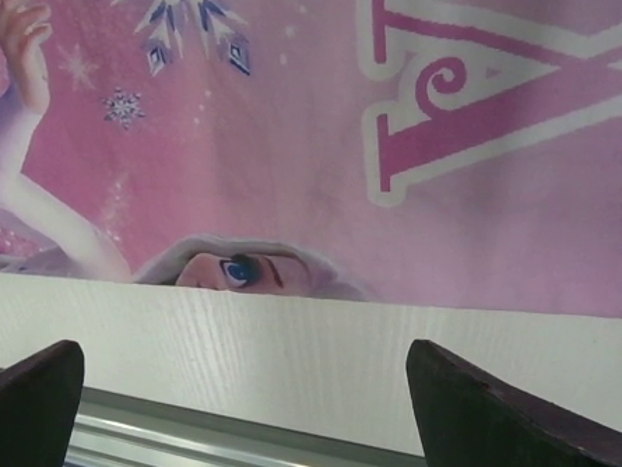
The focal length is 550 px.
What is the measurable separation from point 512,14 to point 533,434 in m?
0.111

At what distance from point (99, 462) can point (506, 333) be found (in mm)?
287

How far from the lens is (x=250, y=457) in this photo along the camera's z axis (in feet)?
0.995

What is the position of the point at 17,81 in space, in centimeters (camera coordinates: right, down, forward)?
(-10.8, -5.6, 19.6)

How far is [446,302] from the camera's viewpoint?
20.5 centimetres

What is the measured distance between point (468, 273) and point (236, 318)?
3.99 inches

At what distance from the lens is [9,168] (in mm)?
221

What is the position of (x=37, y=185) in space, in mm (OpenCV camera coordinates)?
(-115, -21, 222)

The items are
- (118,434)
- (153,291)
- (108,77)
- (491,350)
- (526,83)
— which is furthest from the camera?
(118,434)

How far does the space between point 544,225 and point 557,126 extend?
0.033m

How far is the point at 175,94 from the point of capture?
7.28 inches

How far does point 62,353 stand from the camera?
0.126 m

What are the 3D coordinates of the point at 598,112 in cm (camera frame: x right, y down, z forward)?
(7.8, -3.3, 16.0)

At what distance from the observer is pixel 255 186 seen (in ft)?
0.647

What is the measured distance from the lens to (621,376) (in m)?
0.210

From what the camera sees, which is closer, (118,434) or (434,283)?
(434,283)

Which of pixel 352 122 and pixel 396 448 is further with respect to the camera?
pixel 396 448

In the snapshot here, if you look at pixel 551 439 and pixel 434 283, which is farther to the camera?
pixel 434 283

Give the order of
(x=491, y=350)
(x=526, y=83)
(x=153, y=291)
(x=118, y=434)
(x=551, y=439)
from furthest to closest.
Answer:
1. (x=118, y=434)
2. (x=153, y=291)
3. (x=491, y=350)
4. (x=526, y=83)
5. (x=551, y=439)

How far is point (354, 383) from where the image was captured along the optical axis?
24.8 centimetres

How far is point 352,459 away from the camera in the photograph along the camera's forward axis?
287 mm

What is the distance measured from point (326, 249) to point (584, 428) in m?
0.124

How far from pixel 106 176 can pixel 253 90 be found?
0.240ft
